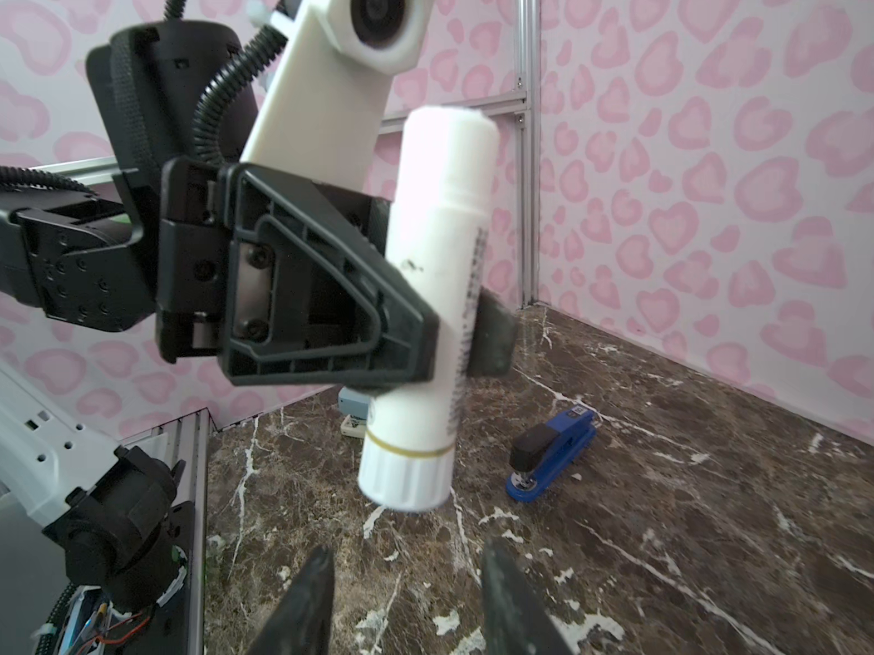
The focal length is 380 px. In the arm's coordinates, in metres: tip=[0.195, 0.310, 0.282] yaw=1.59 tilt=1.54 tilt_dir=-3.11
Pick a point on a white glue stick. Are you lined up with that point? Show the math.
White glue stick: pixel (439, 213)
Spot straight below the gripper: (400, 536)
Error right in the image ~ 0.020 m
Error up in the image ~ 0.025 m
Image right, in the arm's axes = (cos(yaw), sin(yaw)) = (cos(1.59), sin(1.59)) = (-0.019, 1.000)
Image up, in the arm's axes = (-sin(yaw), cos(yaw)) = (-1.000, -0.019)
Move = error right * image right + error up * image up = 0.020 * (-0.019, 1.000) + 0.025 * (-1.000, -0.019) = (-0.025, 0.020) m
New position = tip + move = (0.195, 0.310) + (-0.025, 0.020) = (0.170, 0.330) m
Distance to move = sqrt((-0.025)**2 + 0.020**2) = 0.032 m
Lined up (within 0.02 m)? 0.032 >= 0.02, so no
